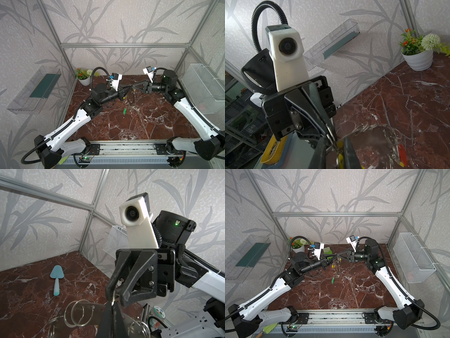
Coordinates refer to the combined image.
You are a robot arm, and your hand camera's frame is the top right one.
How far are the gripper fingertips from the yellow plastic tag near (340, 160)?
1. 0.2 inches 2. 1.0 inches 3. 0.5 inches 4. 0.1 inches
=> 2
